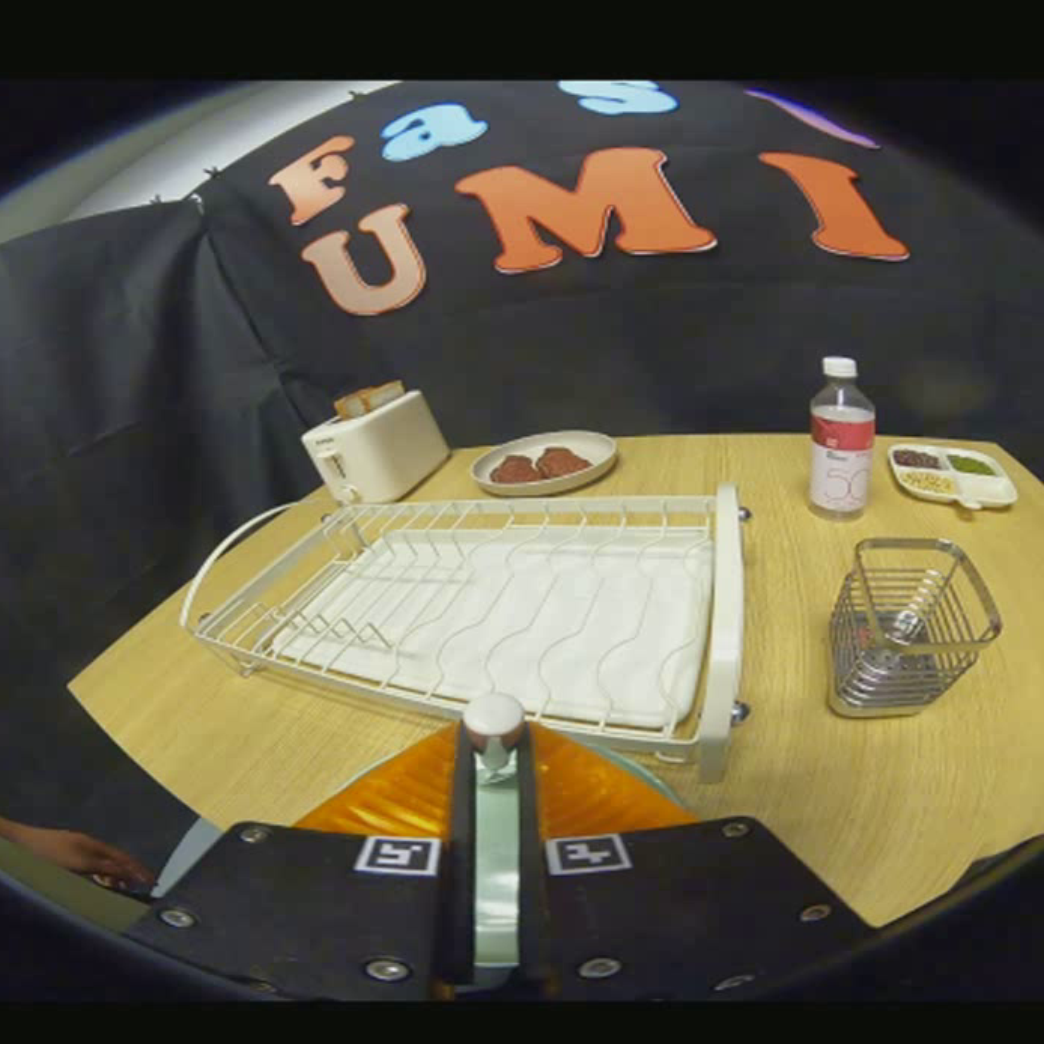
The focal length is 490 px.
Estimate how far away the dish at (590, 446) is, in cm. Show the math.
True size ~ 19.8 cm
Edge pixels: (474, 478), (615, 450)
Size in pixels = sqrt((615 - 474)**2 + (478 - 450)**2) = 144 px
Depth = focal length * true size / size in pixels = 490 * 19.8 / 144 = 67.4 cm
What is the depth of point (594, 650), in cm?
34.2
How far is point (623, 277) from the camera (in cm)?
54.3
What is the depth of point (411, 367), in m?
0.802
